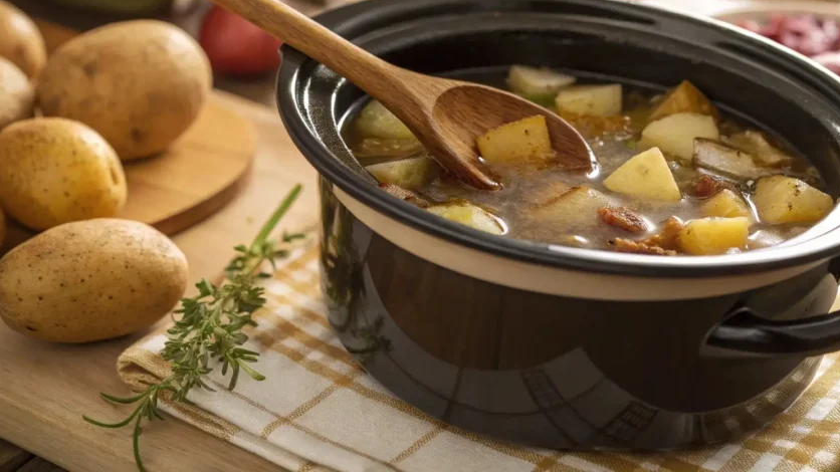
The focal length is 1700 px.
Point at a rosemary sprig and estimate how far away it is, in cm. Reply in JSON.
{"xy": [211, 329], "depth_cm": 69.6}
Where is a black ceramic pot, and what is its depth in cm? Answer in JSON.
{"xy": [597, 302], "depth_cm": 61.9}
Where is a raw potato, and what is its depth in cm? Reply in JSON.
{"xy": [88, 280], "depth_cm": 70.9}
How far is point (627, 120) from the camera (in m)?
0.772
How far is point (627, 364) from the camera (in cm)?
63.6
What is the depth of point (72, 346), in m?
0.735
